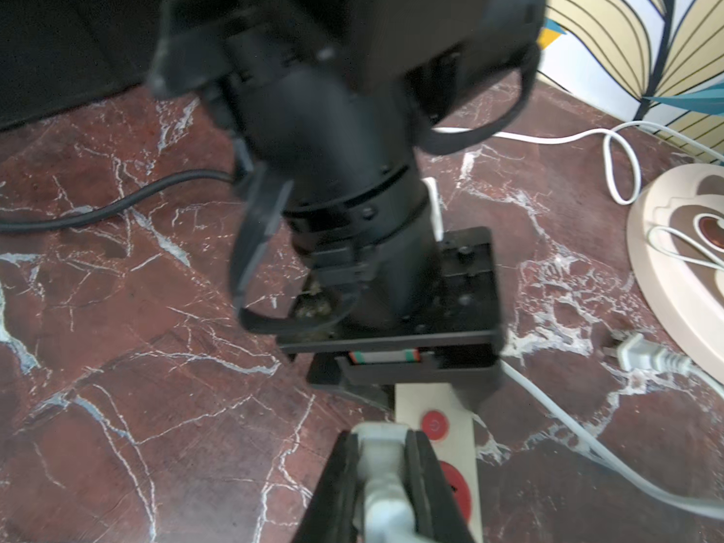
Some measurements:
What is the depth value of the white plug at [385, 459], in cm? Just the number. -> 8.1
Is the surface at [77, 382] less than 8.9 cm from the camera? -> Nope.
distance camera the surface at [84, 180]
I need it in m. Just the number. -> 0.274
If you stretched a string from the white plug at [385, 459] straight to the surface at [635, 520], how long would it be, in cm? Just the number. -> 25.1
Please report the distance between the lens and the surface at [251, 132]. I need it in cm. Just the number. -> 9.8
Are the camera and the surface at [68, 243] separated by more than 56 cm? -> Nope.
